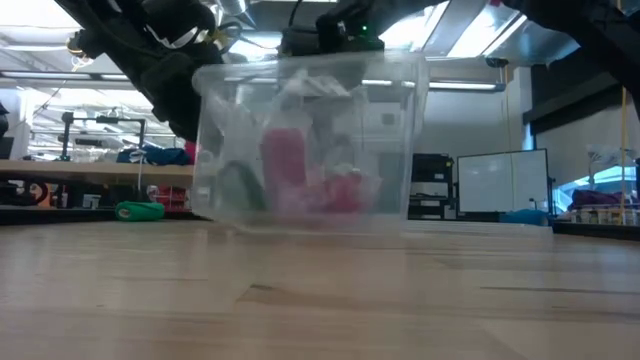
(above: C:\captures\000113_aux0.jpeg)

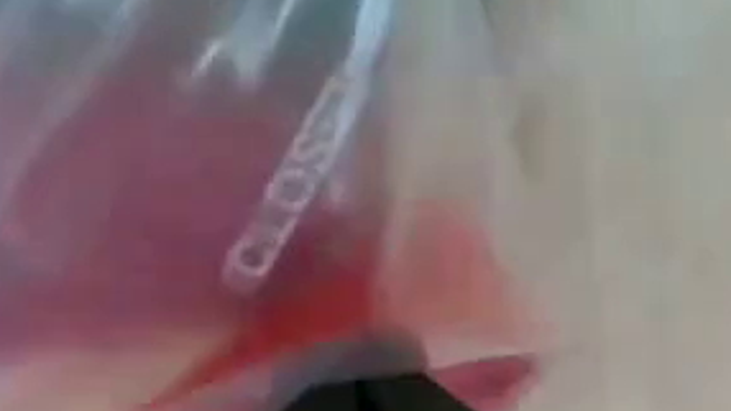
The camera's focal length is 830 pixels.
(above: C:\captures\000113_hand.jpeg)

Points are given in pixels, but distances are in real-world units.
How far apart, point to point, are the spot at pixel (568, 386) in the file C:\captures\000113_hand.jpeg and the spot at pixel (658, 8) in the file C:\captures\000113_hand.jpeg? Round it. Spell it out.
Three inches
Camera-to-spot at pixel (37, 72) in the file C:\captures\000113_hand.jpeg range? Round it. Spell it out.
Six inches
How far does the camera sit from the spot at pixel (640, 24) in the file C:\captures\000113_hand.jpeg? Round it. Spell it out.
Seven inches
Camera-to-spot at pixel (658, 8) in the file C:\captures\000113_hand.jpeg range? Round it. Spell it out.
Seven inches
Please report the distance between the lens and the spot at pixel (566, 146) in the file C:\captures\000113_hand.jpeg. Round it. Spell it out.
Seven inches
